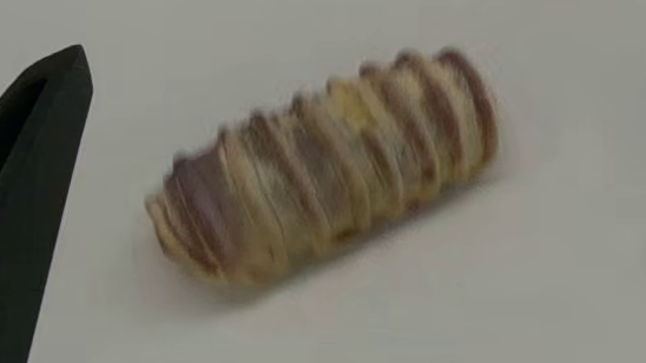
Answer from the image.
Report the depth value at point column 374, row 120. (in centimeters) 29.9 cm
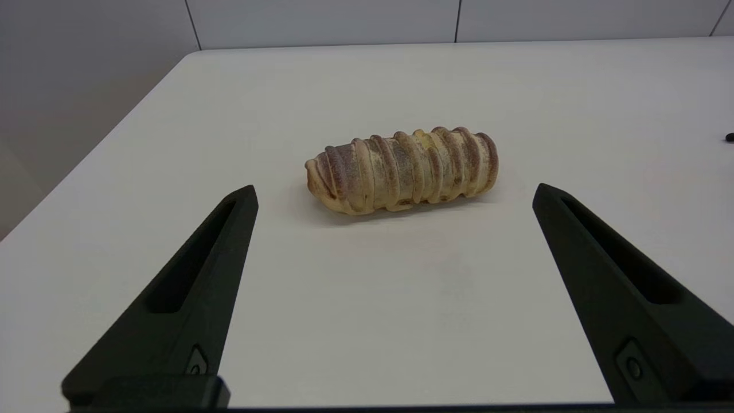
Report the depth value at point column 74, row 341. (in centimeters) 20.5 cm
